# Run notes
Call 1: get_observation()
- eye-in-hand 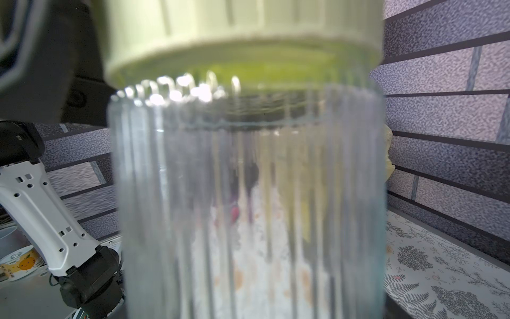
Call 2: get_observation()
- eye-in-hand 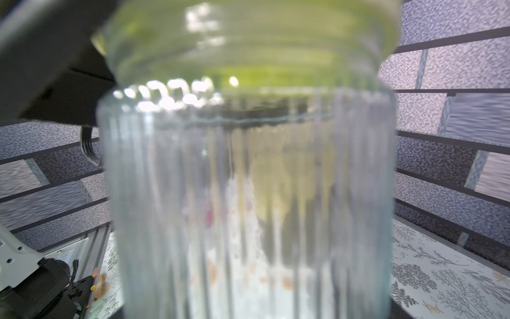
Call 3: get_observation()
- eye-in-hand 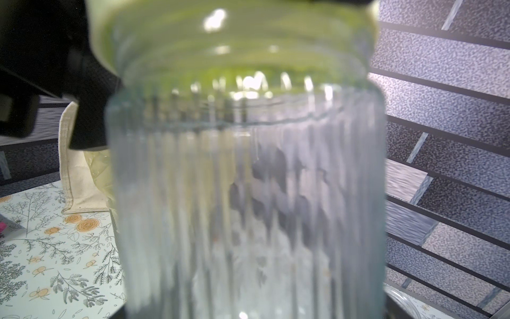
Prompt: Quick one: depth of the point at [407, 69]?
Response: about 40.1 centimeters

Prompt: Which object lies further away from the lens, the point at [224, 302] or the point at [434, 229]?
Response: the point at [434, 229]

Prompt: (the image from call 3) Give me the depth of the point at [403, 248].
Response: about 49.5 centimeters

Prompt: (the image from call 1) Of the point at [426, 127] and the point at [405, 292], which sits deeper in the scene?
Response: the point at [426, 127]

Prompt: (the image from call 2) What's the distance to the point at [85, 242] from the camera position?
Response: about 57.5 centimeters

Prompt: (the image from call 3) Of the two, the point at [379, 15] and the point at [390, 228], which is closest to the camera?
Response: the point at [379, 15]

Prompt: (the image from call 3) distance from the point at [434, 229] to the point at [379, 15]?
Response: about 50.5 centimeters

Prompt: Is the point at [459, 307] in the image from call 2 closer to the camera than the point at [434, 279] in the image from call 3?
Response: yes

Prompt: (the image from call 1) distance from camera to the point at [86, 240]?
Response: about 35.5 centimeters

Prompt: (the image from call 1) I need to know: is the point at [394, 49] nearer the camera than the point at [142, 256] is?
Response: no

